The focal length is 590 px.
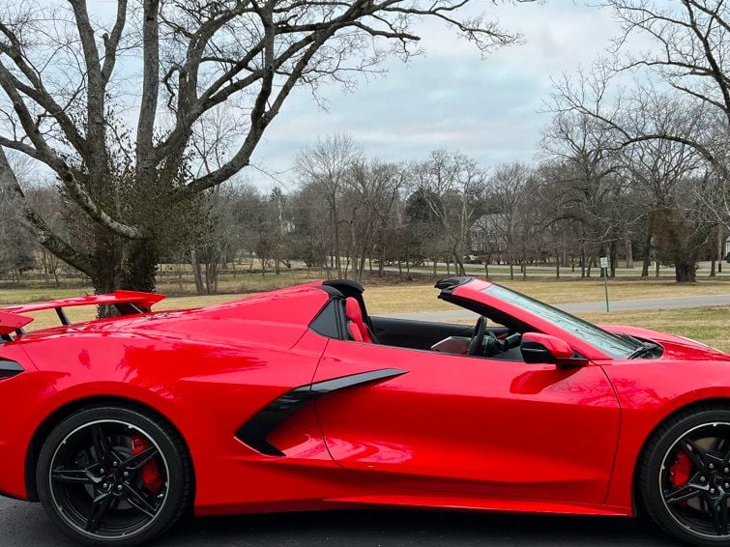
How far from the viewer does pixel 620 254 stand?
241ft

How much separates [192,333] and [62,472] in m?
0.90

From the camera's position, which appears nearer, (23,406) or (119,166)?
(23,406)

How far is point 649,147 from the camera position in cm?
4772

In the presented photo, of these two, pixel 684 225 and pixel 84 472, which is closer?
pixel 84 472

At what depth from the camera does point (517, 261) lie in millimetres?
77635

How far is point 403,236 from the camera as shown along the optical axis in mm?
64348

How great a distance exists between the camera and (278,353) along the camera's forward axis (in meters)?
2.97

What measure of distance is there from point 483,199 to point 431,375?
214 ft

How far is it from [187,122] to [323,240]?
4400cm

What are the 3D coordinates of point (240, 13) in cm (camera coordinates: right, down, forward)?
(-275, -579, 1374)

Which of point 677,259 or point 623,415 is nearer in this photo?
point 623,415

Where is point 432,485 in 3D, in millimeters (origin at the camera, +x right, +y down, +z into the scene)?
(324, 1011, 2752)

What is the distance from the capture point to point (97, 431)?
2.93 metres

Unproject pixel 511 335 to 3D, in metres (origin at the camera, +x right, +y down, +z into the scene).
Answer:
(0.92, 0.39, 3.64)

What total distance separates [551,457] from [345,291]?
152cm

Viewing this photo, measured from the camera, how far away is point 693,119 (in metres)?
37.1

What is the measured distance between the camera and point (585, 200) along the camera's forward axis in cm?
5173

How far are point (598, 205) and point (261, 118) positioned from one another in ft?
142

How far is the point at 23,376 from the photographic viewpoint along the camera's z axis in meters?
3.01

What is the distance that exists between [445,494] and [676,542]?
44.6 inches

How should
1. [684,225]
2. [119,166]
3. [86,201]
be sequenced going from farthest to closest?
[684,225], [119,166], [86,201]

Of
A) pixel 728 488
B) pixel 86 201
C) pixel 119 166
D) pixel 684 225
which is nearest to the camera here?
pixel 728 488
